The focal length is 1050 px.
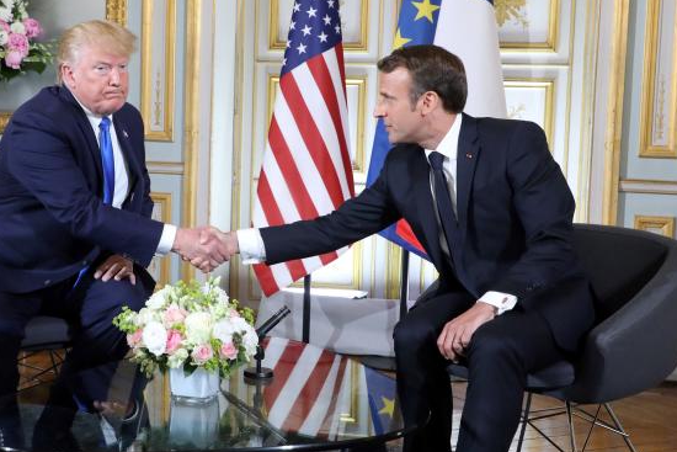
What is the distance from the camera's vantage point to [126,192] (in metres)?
3.29

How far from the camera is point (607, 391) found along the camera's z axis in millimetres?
2620

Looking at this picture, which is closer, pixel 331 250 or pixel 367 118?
pixel 331 250

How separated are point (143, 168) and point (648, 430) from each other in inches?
78.1

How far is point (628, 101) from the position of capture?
14.9 feet

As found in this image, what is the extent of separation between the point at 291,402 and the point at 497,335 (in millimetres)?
519

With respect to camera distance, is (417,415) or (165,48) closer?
(417,415)

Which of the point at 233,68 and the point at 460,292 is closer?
the point at 460,292

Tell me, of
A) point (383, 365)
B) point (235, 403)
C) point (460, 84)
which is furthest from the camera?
point (383, 365)

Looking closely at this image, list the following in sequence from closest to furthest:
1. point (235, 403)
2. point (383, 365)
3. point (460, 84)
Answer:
point (235, 403) < point (460, 84) < point (383, 365)

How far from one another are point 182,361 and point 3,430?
0.40m

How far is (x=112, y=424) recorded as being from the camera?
216 cm

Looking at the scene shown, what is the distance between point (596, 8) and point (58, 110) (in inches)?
98.7

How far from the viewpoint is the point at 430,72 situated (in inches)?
107

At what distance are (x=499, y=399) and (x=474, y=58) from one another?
208 centimetres

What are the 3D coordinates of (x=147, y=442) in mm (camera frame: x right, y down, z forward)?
(-375, 424, 2042)

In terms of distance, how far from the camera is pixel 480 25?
4.22m

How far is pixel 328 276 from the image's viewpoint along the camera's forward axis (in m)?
5.02

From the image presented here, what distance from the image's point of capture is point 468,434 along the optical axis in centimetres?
239

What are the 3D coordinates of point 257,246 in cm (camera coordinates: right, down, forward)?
(-23, 6, 299)

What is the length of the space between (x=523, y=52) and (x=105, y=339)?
8.08 feet

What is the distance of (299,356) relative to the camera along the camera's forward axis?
2.83 meters

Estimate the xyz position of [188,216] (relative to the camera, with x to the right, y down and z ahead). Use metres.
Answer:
(-0.71, -0.05, 4.94)
